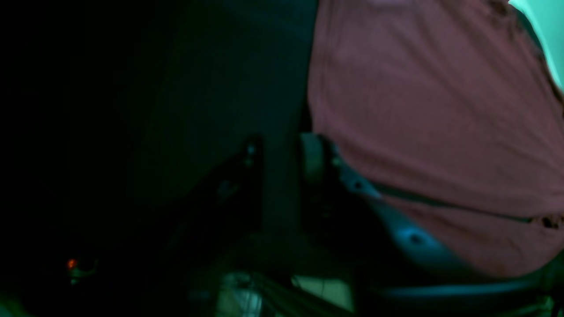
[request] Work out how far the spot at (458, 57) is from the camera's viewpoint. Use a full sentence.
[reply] The z-distance from the camera to the spot at (458, 57) is 37.6cm.
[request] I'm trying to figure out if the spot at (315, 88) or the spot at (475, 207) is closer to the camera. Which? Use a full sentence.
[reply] Of the spot at (315, 88) and the spot at (475, 207), the lower depth value goes to the spot at (315, 88).
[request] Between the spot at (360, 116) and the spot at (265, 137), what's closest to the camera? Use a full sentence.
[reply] When the spot at (360, 116) and the spot at (265, 137) are compared by distance to the camera, the closer is the spot at (265, 137).
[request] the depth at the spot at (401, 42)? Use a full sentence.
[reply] The range from the camera to the spot at (401, 42) is 32.5cm.
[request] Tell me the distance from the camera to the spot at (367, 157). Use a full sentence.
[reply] Relative to the camera, the spot at (367, 157) sits at a depth of 24.2cm.
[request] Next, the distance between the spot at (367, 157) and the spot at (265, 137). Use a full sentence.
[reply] The distance of the spot at (367, 157) from the spot at (265, 137) is about 10.8cm.
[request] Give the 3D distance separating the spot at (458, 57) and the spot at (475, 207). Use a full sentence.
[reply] The spot at (475, 207) lies at a distance from the spot at (458, 57) of about 24.0cm.
